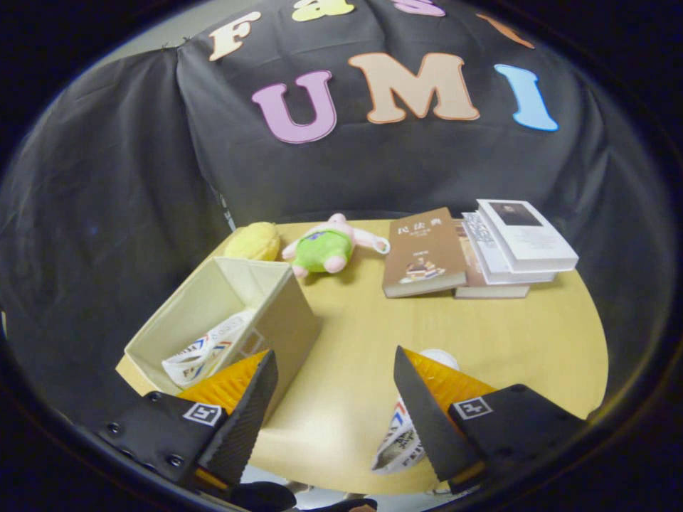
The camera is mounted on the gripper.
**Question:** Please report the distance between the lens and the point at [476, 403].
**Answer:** 2.4 inches

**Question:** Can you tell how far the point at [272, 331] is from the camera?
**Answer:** 11.3 inches

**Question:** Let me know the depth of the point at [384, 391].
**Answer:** 11.8 inches

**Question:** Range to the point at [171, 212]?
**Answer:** 30.0 inches

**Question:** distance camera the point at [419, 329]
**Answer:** 15.1 inches

